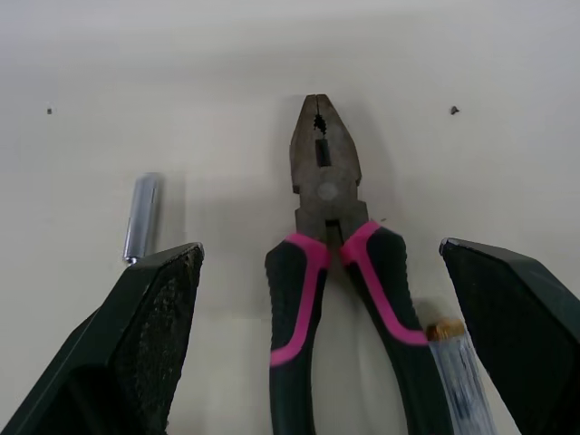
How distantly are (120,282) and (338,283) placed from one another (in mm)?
82

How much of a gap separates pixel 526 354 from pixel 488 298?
0.60 inches

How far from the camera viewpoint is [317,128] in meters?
0.143

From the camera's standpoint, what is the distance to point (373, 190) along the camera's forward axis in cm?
14.3

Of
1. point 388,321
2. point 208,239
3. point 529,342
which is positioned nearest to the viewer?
point 529,342

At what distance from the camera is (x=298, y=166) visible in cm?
13.8

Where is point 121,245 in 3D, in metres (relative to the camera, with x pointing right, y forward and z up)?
(-0.067, 0.139, -0.011)

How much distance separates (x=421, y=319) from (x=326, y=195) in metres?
0.056

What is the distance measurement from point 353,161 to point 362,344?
0.221 ft

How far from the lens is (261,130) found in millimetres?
154

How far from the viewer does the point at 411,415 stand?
0.325 feet

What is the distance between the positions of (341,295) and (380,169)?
0.176 ft

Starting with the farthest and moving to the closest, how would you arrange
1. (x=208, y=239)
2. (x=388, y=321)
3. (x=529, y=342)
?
1. (x=208, y=239)
2. (x=388, y=321)
3. (x=529, y=342)

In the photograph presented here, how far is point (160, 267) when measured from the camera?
7.6 centimetres

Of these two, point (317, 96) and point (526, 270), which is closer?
point (526, 270)

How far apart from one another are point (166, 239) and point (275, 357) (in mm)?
63

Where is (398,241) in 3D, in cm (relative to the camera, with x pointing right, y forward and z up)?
(3.5, 12.0, -0.9)

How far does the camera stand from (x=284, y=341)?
0.109 m

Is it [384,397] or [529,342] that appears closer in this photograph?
[529,342]

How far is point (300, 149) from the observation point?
0.458ft

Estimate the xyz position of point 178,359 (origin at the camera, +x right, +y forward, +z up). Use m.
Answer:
(-0.026, 0.081, -0.033)

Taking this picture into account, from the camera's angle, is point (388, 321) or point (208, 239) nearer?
point (388, 321)

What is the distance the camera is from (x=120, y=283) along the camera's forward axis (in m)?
0.070
